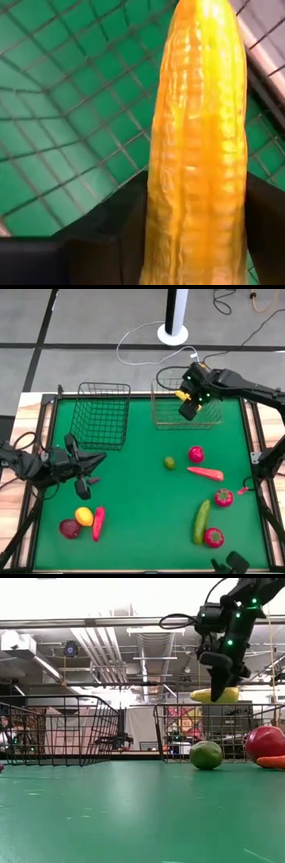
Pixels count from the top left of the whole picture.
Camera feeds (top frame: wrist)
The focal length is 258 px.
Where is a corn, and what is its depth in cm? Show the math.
Location: (195, 142)
Endpoints: (152, 141), (246, 145)
Apparent size = sqrt((246 - 152)^2 + (145 - 141)^2) = 94 px
Real size ≈ 3.2 cm
Distance from the camera = focal length * real size / apparent size = 258 * 3.2 / 94 = 8.8 cm
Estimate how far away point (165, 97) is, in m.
0.086
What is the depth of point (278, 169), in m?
0.263
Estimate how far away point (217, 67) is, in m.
0.083
